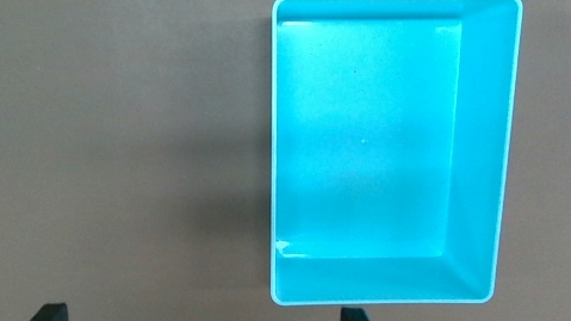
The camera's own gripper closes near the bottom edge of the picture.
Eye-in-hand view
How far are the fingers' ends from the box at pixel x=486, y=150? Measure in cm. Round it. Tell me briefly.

Estimated at 44cm.

